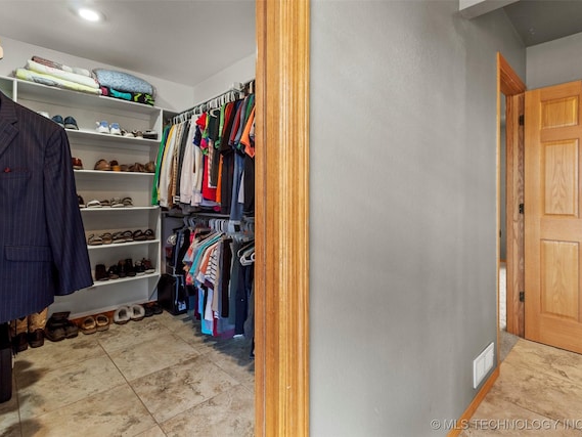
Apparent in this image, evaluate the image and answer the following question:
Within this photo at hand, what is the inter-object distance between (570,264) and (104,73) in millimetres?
4156

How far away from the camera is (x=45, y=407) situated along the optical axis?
1.63 metres

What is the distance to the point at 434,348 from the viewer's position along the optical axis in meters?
1.29

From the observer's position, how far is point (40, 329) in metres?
2.36

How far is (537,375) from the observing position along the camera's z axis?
203cm

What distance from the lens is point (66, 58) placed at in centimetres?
272

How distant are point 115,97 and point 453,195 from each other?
2.90 metres

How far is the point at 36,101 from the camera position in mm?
2536

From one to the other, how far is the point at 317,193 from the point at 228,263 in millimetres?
1441

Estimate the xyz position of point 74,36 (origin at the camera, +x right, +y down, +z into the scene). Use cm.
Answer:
(-174, -147, 242)

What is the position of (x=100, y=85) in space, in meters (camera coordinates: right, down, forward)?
(-1.69, -1.18, 2.67)

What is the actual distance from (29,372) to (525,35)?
4286 mm

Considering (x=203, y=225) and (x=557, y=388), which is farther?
(x=203, y=225)

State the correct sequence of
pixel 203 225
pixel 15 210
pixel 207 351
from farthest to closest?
pixel 203 225, pixel 207 351, pixel 15 210

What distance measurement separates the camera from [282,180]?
0.71 meters

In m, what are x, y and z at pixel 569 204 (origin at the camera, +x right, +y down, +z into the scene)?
(2.11, -0.11, 2.28)

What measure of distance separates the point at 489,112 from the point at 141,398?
2.65 metres

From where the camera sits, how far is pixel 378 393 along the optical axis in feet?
3.29

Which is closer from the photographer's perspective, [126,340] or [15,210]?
[15,210]

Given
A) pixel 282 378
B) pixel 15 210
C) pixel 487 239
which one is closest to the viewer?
pixel 282 378

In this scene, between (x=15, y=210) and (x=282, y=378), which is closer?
(x=282, y=378)

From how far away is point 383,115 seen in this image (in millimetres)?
995

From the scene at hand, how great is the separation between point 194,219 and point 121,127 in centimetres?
128
